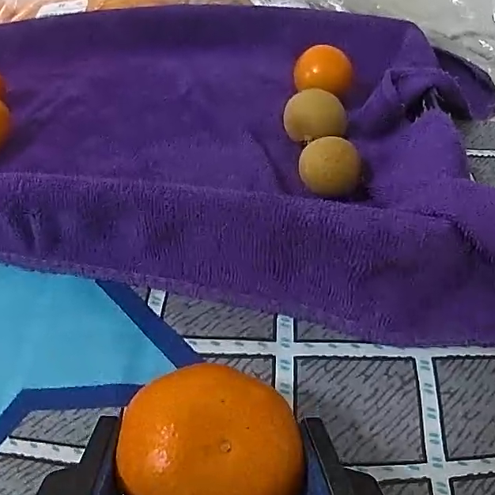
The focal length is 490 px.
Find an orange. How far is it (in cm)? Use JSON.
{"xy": [208, 459], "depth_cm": 9.1}
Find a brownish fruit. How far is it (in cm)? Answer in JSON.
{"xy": [330, 166], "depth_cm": 17.0}
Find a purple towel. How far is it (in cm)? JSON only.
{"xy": [146, 162], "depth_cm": 20.6}
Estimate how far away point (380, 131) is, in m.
0.195
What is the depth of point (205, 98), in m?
0.240
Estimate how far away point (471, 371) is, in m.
0.132
